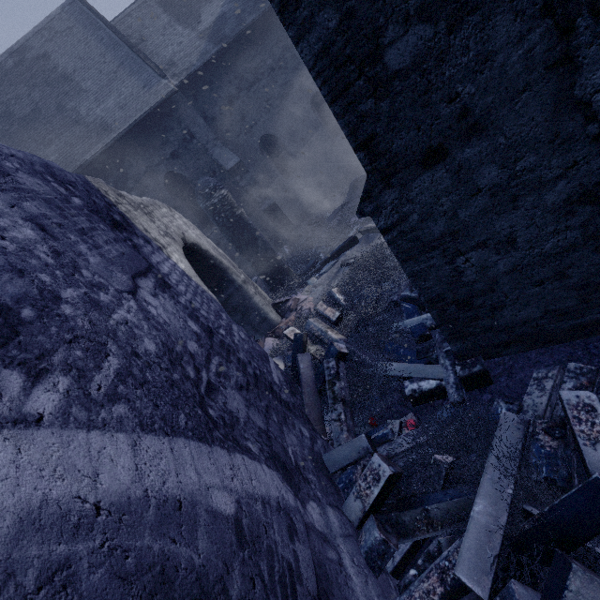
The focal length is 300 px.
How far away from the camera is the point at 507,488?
2061 mm

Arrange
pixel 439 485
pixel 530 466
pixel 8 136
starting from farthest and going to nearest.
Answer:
pixel 8 136 > pixel 439 485 > pixel 530 466

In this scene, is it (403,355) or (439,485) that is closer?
(439,485)

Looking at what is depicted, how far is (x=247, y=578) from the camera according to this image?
3.96 ft

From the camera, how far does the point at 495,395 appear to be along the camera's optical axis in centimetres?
296

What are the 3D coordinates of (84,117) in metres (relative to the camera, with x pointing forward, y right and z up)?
(11.15, -8.00, 6.78)

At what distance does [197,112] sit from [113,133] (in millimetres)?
3144

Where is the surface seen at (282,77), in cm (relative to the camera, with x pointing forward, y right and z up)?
(1221, -71, 906)

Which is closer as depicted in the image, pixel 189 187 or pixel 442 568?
pixel 442 568

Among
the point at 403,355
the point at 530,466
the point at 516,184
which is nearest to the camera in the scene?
the point at 530,466

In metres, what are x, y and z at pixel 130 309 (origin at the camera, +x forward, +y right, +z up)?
(2.02, -1.14, -0.07)

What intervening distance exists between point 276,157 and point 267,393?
1218 centimetres

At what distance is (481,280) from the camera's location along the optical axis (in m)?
2.77

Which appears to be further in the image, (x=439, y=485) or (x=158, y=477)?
(x=439, y=485)

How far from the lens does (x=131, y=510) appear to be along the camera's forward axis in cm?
103

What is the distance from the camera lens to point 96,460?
3.46 ft

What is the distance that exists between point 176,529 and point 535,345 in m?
3.42

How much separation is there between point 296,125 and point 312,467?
13.4m

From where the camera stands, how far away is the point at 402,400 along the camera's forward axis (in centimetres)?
362

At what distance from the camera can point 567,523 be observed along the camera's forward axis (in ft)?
5.49

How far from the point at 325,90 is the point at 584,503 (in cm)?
300

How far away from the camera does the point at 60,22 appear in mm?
12508

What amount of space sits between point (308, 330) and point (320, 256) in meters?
4.37
